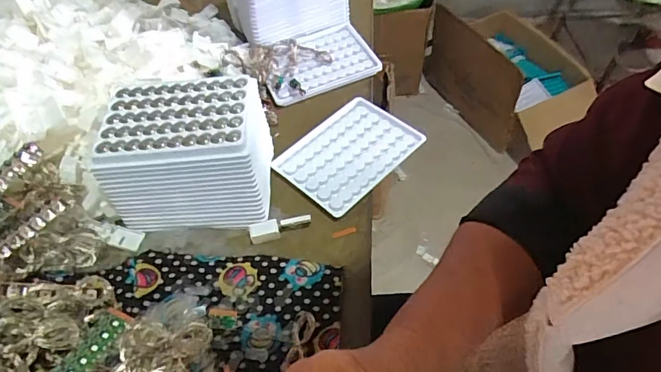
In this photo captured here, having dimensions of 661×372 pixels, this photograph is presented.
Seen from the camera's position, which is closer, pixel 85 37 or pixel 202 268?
pixel 202 268

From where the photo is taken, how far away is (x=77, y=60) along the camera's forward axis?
1.530 ft

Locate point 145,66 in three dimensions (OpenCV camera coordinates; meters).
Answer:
(-0.185, -0.119, 0.449)

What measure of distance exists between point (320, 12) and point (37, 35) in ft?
1.025

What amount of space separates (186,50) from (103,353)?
1.069 ft

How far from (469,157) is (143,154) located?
109.2 centimetres

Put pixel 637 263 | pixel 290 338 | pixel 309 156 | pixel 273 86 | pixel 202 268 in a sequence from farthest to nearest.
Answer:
pixel 273 86 > pixel 309 156 > pixel 202 268 > pixel 290 338 > pixel 637 263

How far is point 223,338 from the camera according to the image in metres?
0.343

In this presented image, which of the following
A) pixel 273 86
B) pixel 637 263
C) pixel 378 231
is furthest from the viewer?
pixel 378 231

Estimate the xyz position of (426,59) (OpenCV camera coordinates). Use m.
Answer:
(0.307, -0.403, 1.431)

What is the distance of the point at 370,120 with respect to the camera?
1.546 feet

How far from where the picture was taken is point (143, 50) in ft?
1.462

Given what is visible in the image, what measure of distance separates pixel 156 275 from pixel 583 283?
1.024ft

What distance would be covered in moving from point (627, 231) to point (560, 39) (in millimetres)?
1443

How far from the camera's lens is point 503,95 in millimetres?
1369

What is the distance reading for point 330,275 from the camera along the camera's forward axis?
36.9 cm

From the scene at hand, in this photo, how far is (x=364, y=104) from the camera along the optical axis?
48.2cm

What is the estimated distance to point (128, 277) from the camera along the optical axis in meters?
0.378

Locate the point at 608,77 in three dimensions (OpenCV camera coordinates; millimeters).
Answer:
(763, -298, 1232)

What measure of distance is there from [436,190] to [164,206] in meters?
0.956

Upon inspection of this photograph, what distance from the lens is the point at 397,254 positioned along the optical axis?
115.5cm

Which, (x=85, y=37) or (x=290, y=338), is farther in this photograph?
(x=85, y=37)

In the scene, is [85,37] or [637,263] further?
[85,37]
